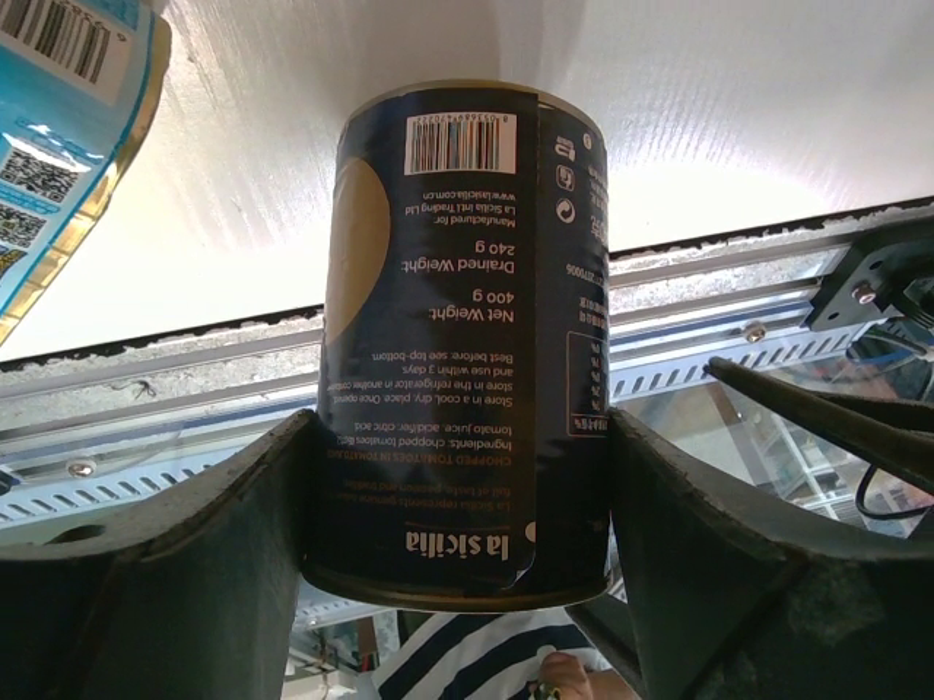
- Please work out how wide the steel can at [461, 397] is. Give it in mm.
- Roughly 62 millimetres.
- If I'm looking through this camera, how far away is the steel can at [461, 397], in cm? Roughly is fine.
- Roughly 11 centimetres.
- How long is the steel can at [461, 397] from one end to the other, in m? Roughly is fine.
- Roughly 0.11 metres.
